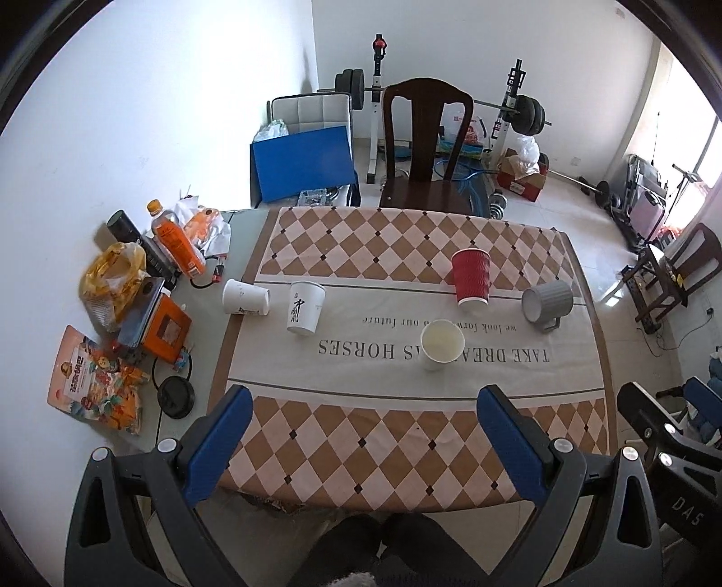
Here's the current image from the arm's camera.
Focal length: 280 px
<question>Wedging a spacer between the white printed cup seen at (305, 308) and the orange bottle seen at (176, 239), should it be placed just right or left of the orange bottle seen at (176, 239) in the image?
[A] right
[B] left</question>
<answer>A</answer>
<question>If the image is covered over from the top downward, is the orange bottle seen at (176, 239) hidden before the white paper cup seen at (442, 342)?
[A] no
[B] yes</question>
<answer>B</answer>
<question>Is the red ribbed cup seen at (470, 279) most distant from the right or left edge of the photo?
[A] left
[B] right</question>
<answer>A</answer>
